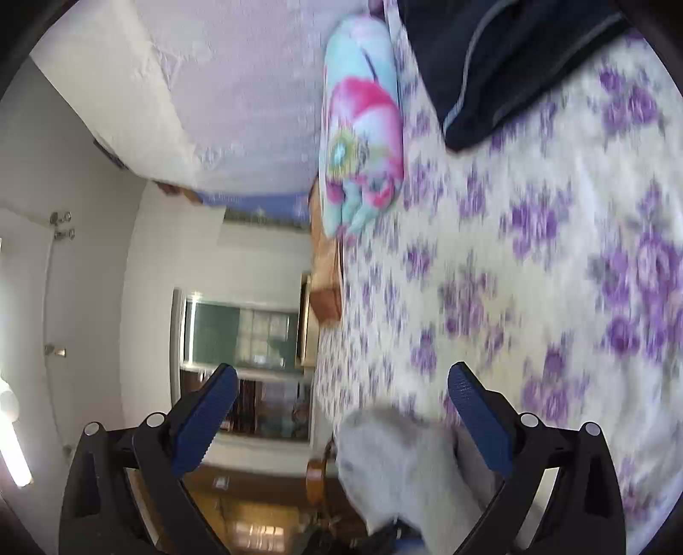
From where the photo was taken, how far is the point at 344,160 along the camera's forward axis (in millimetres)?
334

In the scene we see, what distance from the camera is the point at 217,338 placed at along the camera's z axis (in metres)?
1.818

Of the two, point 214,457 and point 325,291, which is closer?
point 325,291

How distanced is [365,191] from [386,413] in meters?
0.308

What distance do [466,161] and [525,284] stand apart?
0.437 feet

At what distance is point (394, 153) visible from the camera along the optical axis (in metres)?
0.325

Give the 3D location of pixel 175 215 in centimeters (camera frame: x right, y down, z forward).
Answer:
(-131.5, -59.2, 170.5)

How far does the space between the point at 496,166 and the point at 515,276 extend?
0.288 feet

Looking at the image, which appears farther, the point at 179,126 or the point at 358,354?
the point at 179,126

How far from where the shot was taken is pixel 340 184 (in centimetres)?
37.5

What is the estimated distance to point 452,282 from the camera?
9.13 inches

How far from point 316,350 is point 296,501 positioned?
1.145 metres

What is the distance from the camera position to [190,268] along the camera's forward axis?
5.655 feet

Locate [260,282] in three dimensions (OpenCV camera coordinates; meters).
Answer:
(-0.592, -0.063, 1.818)

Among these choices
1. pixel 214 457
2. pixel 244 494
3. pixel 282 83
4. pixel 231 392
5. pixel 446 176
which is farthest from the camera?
pixel 214 457

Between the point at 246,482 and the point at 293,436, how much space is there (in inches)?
24.76

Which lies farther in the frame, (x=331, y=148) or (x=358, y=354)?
(x=358, y=354)

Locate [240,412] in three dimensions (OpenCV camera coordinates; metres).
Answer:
(-0.866, 1.022, 1.936)

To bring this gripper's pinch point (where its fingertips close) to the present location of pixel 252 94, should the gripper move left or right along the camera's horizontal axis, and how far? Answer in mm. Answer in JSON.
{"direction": "left", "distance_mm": 259}

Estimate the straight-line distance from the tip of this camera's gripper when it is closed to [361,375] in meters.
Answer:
0.398

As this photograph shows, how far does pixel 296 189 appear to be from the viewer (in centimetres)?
115.9

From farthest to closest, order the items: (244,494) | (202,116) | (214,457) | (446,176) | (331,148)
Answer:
(214,457)
(244,494)
(202,116)
(331,148)
(446,176)

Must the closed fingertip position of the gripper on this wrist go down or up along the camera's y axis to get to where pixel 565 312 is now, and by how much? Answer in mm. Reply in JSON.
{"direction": "up", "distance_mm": 25}

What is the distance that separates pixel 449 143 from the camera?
0.191m

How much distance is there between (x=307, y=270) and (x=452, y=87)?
1776 millimetres

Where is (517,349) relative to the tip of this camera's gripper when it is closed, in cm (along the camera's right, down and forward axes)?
(11.3, 0.1, 1.4)

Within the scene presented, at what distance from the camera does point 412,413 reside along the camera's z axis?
0.265 metres
